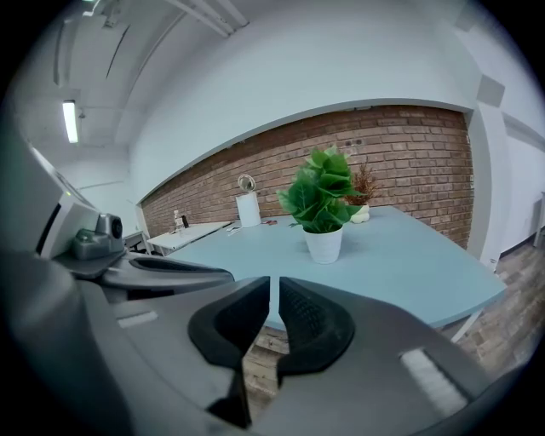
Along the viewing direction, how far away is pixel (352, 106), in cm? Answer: Close to 55.4 cm.
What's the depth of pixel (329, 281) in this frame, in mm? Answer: Close to 248 mm.
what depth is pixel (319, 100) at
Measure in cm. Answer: Looks like 57.4 cm.
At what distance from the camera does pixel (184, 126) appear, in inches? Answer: 40.0 in, roughly.
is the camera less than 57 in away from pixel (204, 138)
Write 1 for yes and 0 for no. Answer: 1
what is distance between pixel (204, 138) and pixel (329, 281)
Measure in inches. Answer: Approximately 51.5 in.
